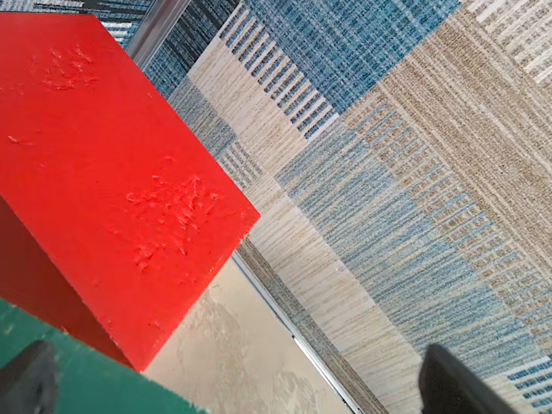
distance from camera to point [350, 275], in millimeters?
Maybe 629 millimeters.
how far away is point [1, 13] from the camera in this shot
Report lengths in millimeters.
I'd say 335 millimeters.
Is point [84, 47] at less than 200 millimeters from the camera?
no
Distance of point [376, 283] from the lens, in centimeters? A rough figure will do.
62 centimeters from the camera.
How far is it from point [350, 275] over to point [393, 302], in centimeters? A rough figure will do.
Somewhere around 7 centimeters.
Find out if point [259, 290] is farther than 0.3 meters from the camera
yes
